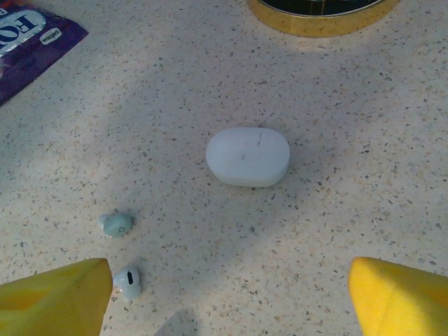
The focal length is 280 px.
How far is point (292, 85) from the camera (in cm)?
23.5
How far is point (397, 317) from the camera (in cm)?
6.8
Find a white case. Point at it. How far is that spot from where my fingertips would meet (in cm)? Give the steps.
Where the fingertips would meet: at (229, 272), depth ≈ 9.3 cm
White case: at (248, 155), depth ≈ 18.8 cm
Forward = object depth - fingertip depth = 18.8 - 9.3 = 9.5 cm
Right of the fingertips ≈ 1.4 cm
Down from the fingertips ≈ -4.5 cm
Distance = sqrt(forward^2 + right^2 + down^2) = sqrt(9.5^2 + 1.4^2 + (-4.5)^2) = 10.6 cm
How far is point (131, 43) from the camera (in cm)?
29.1
